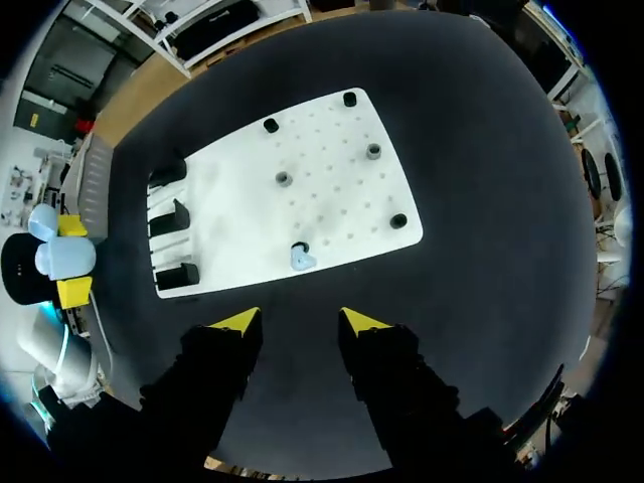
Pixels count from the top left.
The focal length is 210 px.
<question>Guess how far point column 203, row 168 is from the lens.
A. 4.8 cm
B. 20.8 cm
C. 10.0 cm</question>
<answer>B</answer>
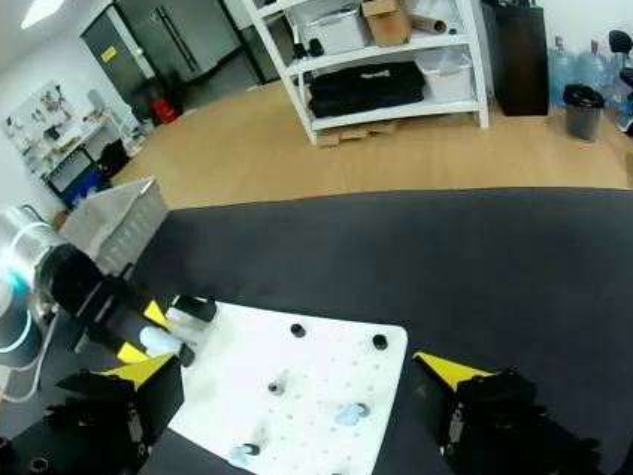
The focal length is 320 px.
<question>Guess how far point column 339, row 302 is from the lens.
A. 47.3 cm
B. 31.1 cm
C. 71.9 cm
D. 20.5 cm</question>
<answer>B</answer>
